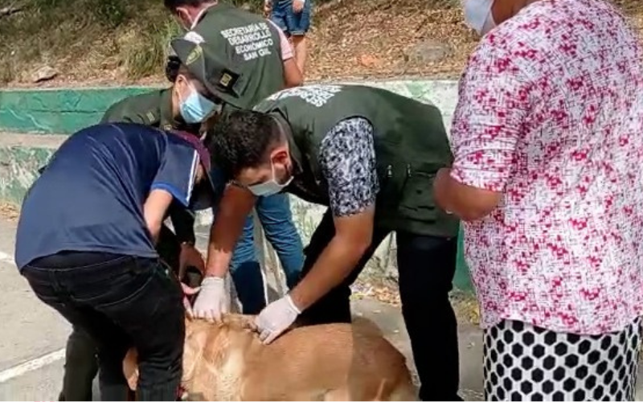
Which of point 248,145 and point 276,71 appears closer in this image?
point 248,145

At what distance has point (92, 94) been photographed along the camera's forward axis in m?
8.12

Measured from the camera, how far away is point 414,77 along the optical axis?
644cm

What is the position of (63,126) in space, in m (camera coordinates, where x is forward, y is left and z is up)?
(8.52, 2.29, 0.66)

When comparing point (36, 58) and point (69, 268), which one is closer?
point (69, 268)

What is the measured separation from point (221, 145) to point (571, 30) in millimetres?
1205

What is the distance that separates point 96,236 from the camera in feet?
9.07

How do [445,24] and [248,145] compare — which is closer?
[248,145]

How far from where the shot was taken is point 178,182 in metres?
2.98

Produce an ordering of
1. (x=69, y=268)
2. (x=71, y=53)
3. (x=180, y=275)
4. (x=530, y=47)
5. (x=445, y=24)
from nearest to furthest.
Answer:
1. (x=530, y=47)
2. (x=69, y=268)
3. (x=180, y=275)
4. (x=445, y=24)
5. (x=71, y=53)

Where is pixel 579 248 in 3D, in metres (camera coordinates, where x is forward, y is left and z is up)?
(2.15, -0.58, -0.11)

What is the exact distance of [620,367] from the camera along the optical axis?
2.30 metres

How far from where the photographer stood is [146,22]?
11.2 meters

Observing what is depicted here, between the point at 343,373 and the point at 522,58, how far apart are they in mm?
1416

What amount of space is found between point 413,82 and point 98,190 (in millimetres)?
3096

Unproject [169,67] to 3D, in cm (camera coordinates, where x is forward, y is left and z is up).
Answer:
(398, 63, 56)

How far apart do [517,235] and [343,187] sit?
808mm

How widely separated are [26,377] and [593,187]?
3120 millimetres

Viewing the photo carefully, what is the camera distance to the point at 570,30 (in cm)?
206

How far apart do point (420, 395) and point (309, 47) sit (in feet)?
20.0

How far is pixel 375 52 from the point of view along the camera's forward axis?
843cm

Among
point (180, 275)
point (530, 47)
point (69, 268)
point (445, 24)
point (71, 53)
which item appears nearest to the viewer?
point (530, 47)

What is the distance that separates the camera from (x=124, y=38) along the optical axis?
1116cm
